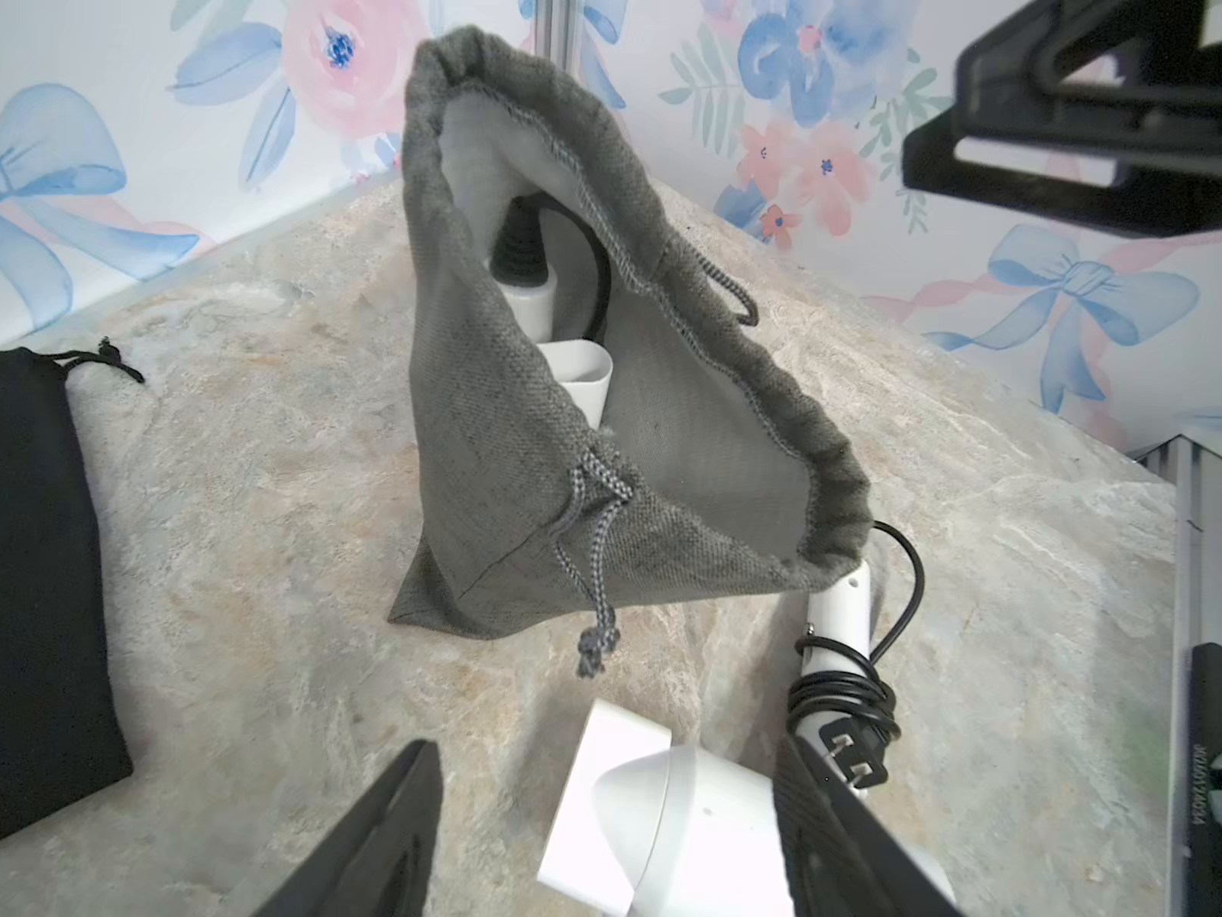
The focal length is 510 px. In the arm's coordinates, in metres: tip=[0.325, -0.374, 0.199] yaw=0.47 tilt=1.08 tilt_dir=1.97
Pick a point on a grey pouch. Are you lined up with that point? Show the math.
Grey pouch: at (602, 488)
Spot straight below the gripper: (565, 807)
Offset right in the picture ≈ -0.001 m
Offset up in the picture ≈ 0.055 m
Picture right, in the arm's axes = (cos(yaw), sin(yaw)) = (cos(0.47), sin(0.47)) = (0.892, 0.453)
Picture up, in the arm's axes = (-sin(yaw), cos(yaw)) = (-0.453, 0.892)
Move = offset right * picture right + offset up * picture up = -0.001 * (0.892, 0.453) + 0.055 * (-0.453, 0.892) = (-0.026, 0.049) m
New position = tip + move = (0.325, -0.374) + (-0.026, 0.049) = (0.299, -0.325) m
Length of the move = sqrt((-0.026)^2 + 0.049^2) = 0.055 m
Lined up (within 0.02 m)? 0.055 >= 0.02, so no
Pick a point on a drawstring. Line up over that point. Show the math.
Drawstring: at (108, 354)
Spot straight below the gripper: (565, 807)
Offset right in the picture ≈ -0.304 m
Offset up in the picture ≈ 0.233 m
Picture right, in the arm's axes = (cos(yaw), sin(yaw)) = (cos(0.47), sin(0.47)) = (0.892, 0.453)
Picture up, in the arm's axes = (-sin(yaw), cos(yaw)) = (-0.453, 0.892)
Move = offset right * picture right + offset up * picture up = -0.304 * (0.892, 0.453) + 0.233 * (-0.453, 0.892) = (-0.377, 0.070) m
New position = tip + move = (0.325, -0.374) + (-0.377, 0.070) = (-0.052, -0.304) m
Length of the move = sqrt((-0.377)^2 + 0.070^2) = 0.383 m
Lined up to begin with (within 0.02 m)? 0.383 >= 0.02, so no
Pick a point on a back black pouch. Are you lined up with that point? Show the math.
Back black pouch: at (6, 743)
Spot straight below the gripper: (565, 807)
Offset right in the picture ≈ -0.243 m
Offset up in the picture ≈ 0.023 m
Picture right, in the arm's axes = (cos(yaw), sin(yaw)) = (cos(0.47), sin(0.47)) = (0.892, 0.453)
Picture up, in the arm's axes = (-sin(yaw), cos(yaw)) = (-0.453, 0.892)
Move = offset right * picture right + offset up * picture up = -0.243 * (0.892, 0.453) + 0.023 * (-0.453, 0.892) = (-0.227, -0.090) m
New position = tip + move = (0.325, -0.374) + (-0.227, -0.090) = (0.098, -0.464) m
Length of the move = sqrt((-0.227)^2 + (-0.090)^2) = 0.244 m
Lined up (within 0.02 m)? 0.244 >= 0.02, so no
